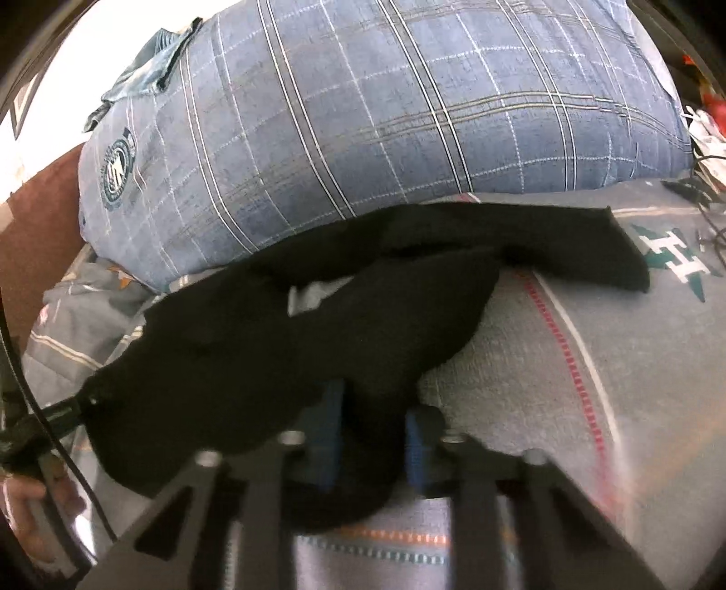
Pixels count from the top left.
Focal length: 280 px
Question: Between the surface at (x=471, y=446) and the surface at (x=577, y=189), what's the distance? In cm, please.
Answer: 37.7 centimetres

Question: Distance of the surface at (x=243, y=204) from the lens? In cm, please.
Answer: 33.4 centimetres

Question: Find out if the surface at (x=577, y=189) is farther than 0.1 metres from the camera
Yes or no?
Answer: yes

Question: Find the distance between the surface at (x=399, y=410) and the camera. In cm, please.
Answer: 11.3 centimetres

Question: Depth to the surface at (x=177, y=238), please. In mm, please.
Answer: 364 millimetres

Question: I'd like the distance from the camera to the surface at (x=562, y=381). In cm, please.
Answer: 11.1 centimetres

